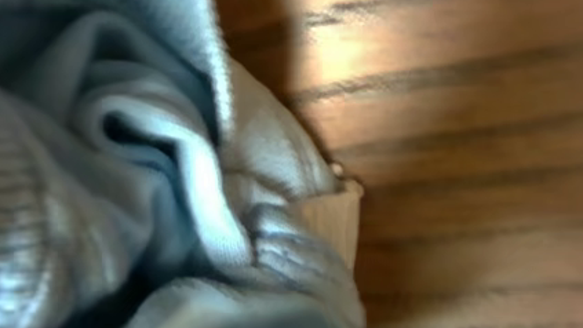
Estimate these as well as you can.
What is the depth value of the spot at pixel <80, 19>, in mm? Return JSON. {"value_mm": 71}
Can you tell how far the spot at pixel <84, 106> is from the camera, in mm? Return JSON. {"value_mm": 70}
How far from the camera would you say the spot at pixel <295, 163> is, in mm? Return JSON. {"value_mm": 76}
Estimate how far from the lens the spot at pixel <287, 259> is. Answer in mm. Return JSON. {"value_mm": 75}
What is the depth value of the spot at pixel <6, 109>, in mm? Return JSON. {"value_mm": 63}
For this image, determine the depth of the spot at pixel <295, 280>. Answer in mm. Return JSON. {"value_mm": 76}
